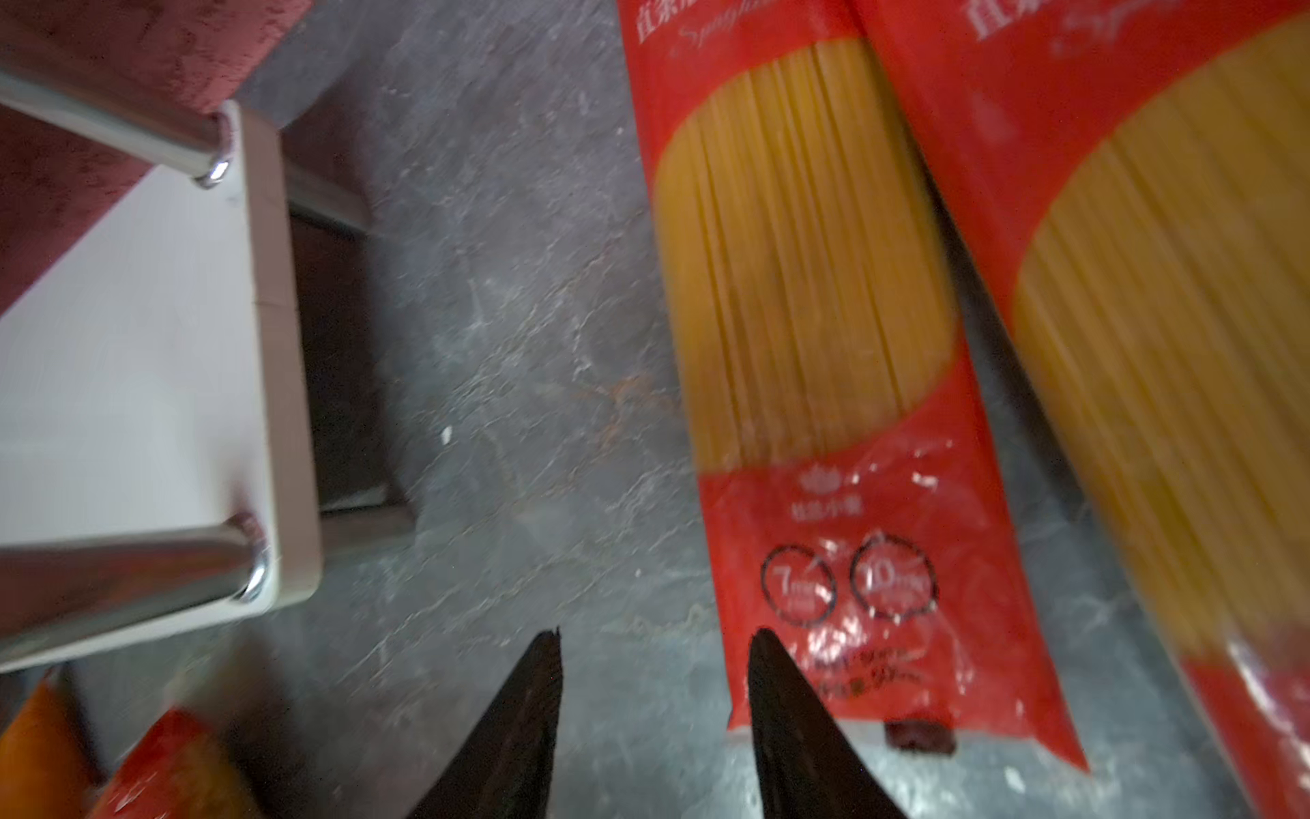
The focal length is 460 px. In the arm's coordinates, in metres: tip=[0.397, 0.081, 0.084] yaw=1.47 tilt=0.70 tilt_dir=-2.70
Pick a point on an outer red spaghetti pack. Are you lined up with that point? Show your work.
Outer red spaghetti pack: pixel (862, 544)
Going straight down, the gripper lands at: (710, 591)
Offset right in the image ≈ 0.043 m
Offset up in the image ≈ 0.017 m
Image right, in the arm's axes = (cos(yaw), sin(yaw)) = (cos(1.47), sin(1.47)) = (0.101, 0.995)
Image up, in the arm's axes = (-sin(yaw), cos(yaw)) = (-0.995, 0.101)
Move = offset right × image right + offset up × image up = 0.043 × (0.101, 0.995) + 0.017 × (-0.995, 0.101) = (-0.013, 0.045) m
New position = tip + move = (0.397, 0.081) + (-0.013, 0.045) = (0.384, 0.126) m
Distance to move = √((-0.013)² + 0.045²) = 0.047 m
Lined up (within 0.02 m)? 0.047 ≥ 0.02, so no
